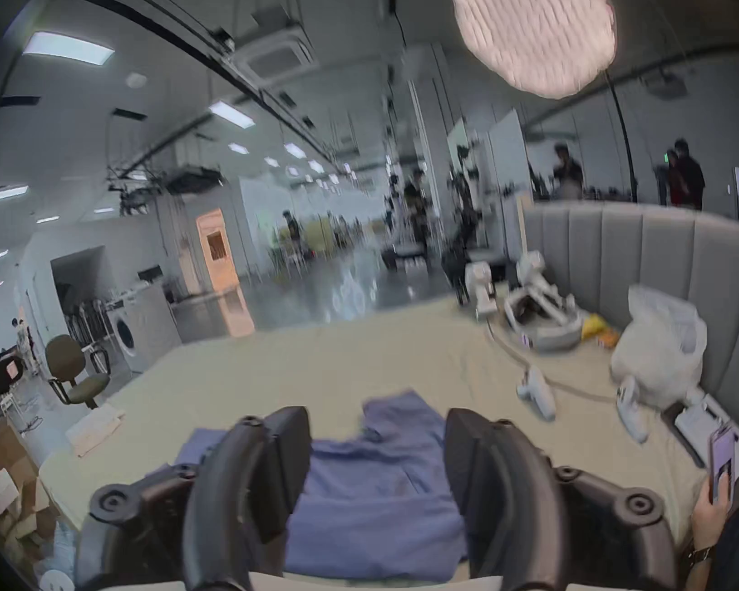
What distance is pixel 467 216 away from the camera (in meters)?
2.544

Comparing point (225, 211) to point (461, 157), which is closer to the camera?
point (461, 157)

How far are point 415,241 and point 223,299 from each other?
4.305 meters

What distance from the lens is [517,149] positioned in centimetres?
214.3

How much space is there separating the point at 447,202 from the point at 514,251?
10.038 feet

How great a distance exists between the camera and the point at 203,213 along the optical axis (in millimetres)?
6519

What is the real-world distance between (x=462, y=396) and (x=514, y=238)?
3.079 meters

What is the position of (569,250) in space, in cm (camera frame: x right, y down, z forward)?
(68.5, -15.7, 69.9)

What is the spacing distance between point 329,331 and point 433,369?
517 mm

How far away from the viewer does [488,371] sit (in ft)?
1.894

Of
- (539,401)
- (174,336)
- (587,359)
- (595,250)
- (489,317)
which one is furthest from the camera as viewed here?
(174,336)

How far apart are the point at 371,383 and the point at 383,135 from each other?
8.028 m

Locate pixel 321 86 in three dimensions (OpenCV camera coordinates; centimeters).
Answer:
(-137.6, -571.9, 547.8)

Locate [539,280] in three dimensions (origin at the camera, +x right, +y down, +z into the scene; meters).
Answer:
(0.630, -0.055, 0.818)

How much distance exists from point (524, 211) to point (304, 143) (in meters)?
7.465

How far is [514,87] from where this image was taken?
4.966m

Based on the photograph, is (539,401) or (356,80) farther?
(356,80)

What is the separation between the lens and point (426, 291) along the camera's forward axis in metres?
2.869

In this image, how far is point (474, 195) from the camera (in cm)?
233.8

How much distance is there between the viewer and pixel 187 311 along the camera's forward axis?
194.13 inches

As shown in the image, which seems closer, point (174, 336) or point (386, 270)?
point (174, 336)

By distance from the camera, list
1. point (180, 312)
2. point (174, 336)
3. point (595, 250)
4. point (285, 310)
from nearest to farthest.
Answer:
point (595, 250) → point (174, 336) → point (285, 310) → point (180, 312)

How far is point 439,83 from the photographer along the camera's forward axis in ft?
15.554
